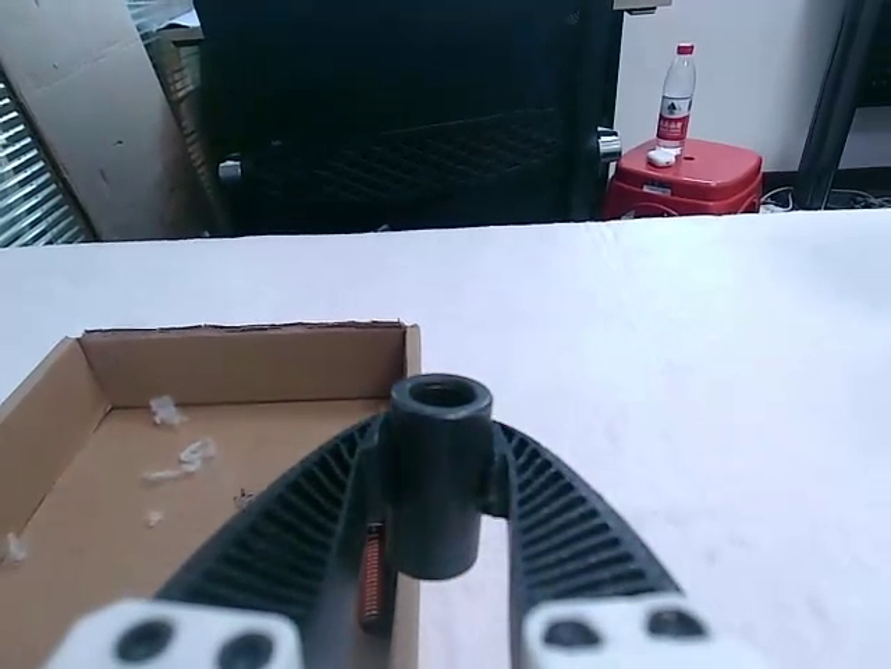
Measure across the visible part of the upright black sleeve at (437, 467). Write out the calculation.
Actual span ≈ 4.2 cm
Endpoints: (425, 578), (447, 375)
Span in the image = sqrt((447 - 425)^2 + (578 - 375)^2) = 204 px
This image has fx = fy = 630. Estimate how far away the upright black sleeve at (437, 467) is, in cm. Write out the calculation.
Depth = focal length * actual span / span in the image = 630 * 4.2 / 204 = 13.0 cm
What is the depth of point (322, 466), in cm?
11.4
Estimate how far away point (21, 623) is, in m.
0.221
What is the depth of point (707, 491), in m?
0.256
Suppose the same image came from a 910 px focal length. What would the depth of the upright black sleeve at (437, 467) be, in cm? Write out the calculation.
Depth = focal length * actual span / span in the image = 910 * 4.2 / 204 = 18.7 cm
